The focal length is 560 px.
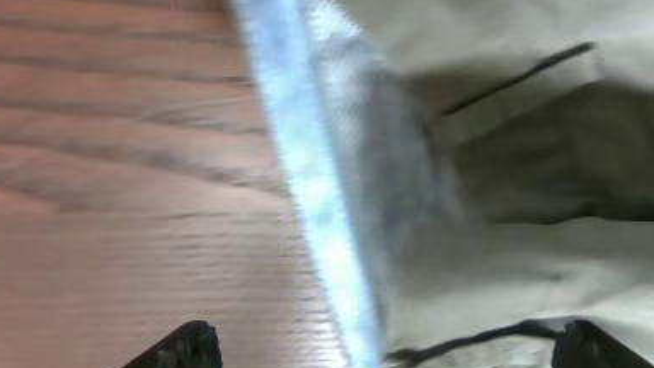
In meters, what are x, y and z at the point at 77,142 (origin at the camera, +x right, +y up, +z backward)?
(-0.071, 0.012, -0.168)

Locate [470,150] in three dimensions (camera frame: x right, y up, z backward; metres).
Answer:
(0.045, 0.010, -0.168)

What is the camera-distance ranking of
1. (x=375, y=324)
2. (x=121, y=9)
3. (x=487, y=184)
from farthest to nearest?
1. (x=375, y=324)
2. (x=487, y=184)
3. (x=121, y=9)

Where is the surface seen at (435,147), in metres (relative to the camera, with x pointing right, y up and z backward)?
(0.034, 0.011, -0.170)

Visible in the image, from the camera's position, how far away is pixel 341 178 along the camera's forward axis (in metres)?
0.172

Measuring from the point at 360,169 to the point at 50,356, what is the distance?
0.406ft

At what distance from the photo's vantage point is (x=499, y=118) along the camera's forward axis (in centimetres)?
16.3

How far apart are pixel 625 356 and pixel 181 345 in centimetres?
6.3

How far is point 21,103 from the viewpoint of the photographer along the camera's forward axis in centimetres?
16.3

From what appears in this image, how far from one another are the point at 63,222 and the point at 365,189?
9.2 centimetres

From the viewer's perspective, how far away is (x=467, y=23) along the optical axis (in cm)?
15.4

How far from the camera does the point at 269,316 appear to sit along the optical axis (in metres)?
0.197

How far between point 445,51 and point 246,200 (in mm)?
76

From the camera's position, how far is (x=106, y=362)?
20.2 centimetres

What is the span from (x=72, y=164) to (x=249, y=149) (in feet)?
0.169

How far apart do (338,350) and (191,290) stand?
0.057 m

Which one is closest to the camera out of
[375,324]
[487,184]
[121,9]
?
[121,9]

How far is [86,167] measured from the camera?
0.563 feet

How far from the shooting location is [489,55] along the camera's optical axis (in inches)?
6.15

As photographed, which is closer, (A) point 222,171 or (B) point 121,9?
(B) point 121,9

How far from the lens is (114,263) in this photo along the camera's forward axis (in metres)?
0.186

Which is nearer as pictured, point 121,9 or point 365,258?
point 121,9

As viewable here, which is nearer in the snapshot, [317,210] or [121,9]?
[121,9]
